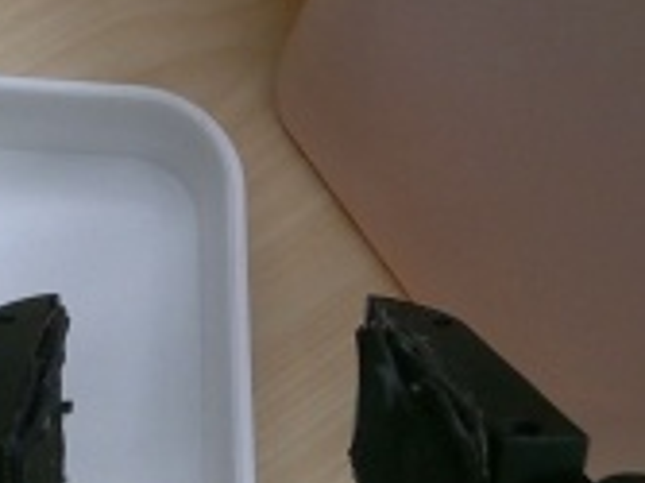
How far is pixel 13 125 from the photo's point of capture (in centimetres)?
21.5

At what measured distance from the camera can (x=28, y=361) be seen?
8.4cm

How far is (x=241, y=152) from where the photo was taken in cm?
24.5

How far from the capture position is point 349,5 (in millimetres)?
195

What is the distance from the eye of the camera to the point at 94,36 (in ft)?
0.802

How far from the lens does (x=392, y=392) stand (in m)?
0.098

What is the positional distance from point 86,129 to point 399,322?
0.145 metres

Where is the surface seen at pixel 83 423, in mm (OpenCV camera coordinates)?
(-60, 45, 201)

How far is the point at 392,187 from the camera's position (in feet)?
0.715

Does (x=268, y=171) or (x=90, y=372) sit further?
(x=268, y=171)

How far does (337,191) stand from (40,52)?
0.094 metres

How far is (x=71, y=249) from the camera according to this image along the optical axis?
0.217 m

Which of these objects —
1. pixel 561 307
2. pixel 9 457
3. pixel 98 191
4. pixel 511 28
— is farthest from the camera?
pixel 98 191

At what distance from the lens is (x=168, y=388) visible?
0.694ft

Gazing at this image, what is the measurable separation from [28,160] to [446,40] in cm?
11.4

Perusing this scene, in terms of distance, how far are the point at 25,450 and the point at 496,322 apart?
15.5 centimetres

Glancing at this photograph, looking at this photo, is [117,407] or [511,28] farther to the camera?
[117,407]

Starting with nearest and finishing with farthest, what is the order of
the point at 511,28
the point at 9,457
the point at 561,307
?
the point at 9,457 → the point at 511,28 → the point at 561,307

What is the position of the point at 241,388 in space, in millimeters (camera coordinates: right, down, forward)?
(-18, 33, 189)

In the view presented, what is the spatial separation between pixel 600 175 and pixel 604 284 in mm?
24

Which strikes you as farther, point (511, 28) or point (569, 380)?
point (569, 380)

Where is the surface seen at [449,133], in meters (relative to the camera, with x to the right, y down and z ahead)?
(0.026, -0.022, 0.191)

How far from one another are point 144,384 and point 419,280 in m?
0.076
